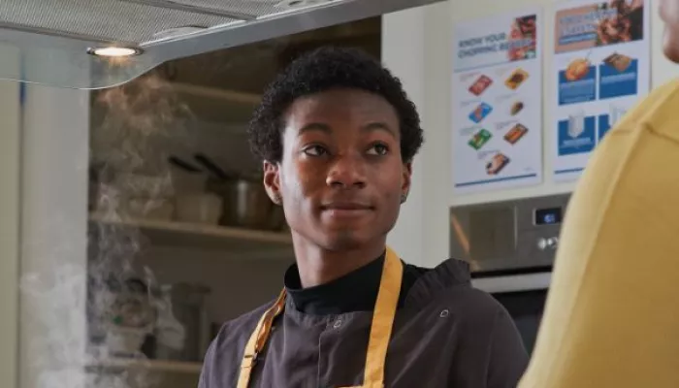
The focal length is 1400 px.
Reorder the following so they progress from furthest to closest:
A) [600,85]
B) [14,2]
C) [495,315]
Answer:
[600,85]
[495,315]
[14,2]

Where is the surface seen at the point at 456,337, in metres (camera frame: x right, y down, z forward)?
(0.13, 0.15, 1.51)

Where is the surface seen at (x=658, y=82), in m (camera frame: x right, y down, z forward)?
(0.56, -0.20, 2.46)

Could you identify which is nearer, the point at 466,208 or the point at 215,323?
the point at 466,208

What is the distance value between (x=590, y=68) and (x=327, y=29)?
1.30 metres

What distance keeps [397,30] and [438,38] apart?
11cm

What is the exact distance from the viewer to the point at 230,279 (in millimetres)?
3830

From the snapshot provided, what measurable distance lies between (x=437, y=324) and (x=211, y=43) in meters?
0.48

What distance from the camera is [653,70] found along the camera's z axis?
249 cm

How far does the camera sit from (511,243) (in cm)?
268

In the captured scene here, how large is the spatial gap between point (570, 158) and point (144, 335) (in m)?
1.30

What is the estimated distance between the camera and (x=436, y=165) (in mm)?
2814

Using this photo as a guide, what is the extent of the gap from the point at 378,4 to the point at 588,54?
1586 millimetres

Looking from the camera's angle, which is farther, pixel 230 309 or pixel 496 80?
pixel 230 309

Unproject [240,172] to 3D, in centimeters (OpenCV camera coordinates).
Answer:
(-27, -6, 384)

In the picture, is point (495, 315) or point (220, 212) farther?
point (220, 212)

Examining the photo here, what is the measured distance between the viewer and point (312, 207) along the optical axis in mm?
1572

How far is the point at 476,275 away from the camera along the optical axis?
272 cm

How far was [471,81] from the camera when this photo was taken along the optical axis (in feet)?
9.09

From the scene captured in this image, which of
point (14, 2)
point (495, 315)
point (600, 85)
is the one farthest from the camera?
point (600, 85)

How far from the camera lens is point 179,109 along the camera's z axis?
3.63 m

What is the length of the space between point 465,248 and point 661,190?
2.06 metres

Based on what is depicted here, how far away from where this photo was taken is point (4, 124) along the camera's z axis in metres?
3.20
